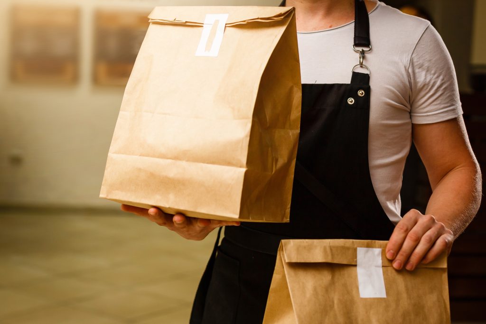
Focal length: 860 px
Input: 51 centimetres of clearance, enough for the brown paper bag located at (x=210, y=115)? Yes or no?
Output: Yes.
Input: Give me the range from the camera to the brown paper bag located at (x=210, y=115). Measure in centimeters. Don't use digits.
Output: One hundred thirty-three centimetres.
